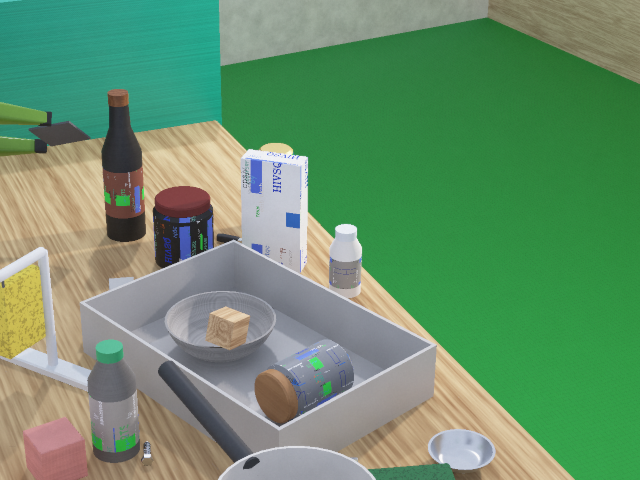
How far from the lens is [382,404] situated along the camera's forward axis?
1532mm

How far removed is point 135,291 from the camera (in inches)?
67.19

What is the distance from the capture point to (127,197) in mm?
1931

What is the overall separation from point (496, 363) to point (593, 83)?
2193 mm

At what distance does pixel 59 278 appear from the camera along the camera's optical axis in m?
1.860

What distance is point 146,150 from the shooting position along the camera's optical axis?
2.276 m

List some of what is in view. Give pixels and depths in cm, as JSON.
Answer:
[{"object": "jar", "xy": [182, 224], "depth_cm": 183.3}]

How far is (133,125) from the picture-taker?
2.341 metres

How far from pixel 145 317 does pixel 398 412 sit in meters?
0.388

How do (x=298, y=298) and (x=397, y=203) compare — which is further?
(x=397, y=203)

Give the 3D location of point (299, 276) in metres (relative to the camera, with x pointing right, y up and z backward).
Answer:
(-0.027, -0.049, -1.720)

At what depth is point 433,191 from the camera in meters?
4.268

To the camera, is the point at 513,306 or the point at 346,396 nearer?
the point at 346,396

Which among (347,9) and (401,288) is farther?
(347,9)

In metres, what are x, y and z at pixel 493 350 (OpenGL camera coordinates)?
(0.457, -0.291, -3.394)

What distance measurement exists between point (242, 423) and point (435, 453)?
0.225 m

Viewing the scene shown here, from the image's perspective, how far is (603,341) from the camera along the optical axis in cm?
344.1

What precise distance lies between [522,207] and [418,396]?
2659 millimetres
